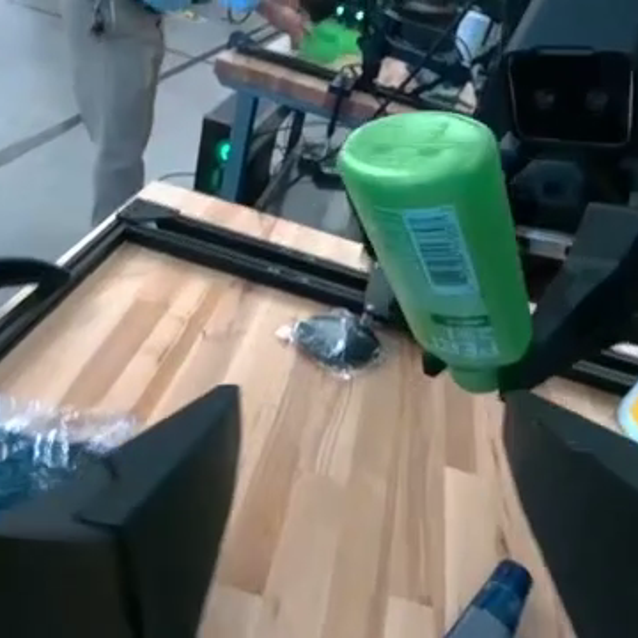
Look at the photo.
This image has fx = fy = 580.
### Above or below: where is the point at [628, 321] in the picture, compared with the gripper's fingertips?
In the picture, the point at [628, 321] is above the gripper's fingertips.

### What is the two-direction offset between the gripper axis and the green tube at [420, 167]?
It's 12mm to the right and 45mm up in the gripper's frame.

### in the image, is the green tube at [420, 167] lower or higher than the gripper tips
In the image, the green tube at [420, 167] appears higher than the gripper tips.

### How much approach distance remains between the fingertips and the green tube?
Around 33mm to go.

